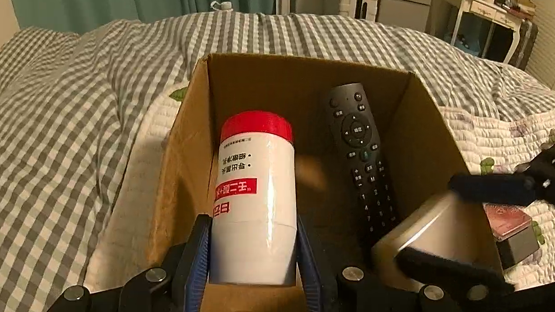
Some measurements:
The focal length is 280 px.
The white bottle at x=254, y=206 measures 32 millimeters across.
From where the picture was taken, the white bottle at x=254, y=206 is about 98 millimeters away.
